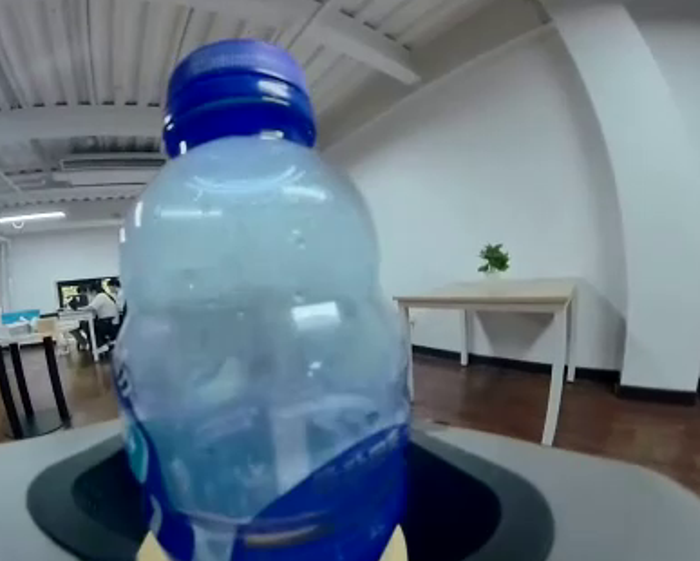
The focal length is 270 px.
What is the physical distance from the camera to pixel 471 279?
243.4 centimetres

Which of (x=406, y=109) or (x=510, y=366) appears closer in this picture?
(x=510, y=366)

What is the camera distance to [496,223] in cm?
221.1

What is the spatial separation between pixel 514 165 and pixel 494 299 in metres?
1.307

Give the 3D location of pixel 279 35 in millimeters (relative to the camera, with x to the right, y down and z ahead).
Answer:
(-460, -2043, 1808)

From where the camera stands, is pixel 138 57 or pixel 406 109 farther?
pixel 406 109

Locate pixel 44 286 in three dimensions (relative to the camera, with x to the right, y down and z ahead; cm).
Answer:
(-502.8, 5.7, 282.6)

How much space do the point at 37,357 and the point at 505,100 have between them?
644.9 cm

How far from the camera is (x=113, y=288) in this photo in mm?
3361

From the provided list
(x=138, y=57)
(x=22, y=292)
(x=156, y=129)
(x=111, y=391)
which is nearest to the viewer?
(x=138, y=57)

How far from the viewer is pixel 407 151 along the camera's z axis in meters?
2.668

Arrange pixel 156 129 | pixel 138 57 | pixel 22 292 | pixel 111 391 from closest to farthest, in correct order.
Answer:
1. pixel 138 57
2. pixel 111 391
3. pixel 156 129
4. pixel 22 292

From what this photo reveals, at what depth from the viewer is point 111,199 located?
3484 millimetres

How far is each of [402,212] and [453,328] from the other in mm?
1234

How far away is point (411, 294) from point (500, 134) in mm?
1658

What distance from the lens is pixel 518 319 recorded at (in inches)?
85.69

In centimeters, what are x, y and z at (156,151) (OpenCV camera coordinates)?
(-258.4, -187.1, 300.8)

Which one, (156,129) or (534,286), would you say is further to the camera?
(156,129)

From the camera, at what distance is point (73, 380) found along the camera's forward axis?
6.255 feet

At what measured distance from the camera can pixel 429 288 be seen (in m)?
2.758

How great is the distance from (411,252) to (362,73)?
1918mm

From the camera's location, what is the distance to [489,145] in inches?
83.46

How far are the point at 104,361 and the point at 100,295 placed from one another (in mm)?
963
